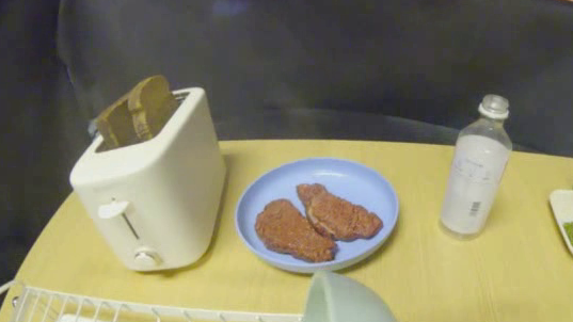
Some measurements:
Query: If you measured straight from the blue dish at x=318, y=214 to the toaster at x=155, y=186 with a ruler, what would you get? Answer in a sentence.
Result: The blue dish at x=318, y=214 and the toaster at x=155, y=186 are 20.4 cm apart.
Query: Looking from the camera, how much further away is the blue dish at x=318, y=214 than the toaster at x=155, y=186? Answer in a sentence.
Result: The camera's distance to the blue dish at x=318, y=214 is greater than its distance to the toaster at x=155, y=186 by 9.7 cm.
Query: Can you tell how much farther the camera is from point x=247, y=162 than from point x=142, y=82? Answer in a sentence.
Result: How much farther point x=247, y=162 is than point x=142, y=82 from the camera: 18.9 cm.
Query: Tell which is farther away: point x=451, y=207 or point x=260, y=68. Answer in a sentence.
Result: In this photo, of point x=451, y=207 and point x=260, y=68, the more distant one is point x=260, y=68.
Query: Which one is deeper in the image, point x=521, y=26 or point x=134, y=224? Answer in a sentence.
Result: Of the pair point x=134, y=224 and point x=521, y=26, the one farther out is point x=521, y=26.
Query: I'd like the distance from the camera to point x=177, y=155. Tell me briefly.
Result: Point x=177, y=155 is at a depth of 36.2 cm.
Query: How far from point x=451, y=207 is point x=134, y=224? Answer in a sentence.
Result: The segment joining point x=134, y=224 and point x=451, y=207 has a length of 35.2 cm.
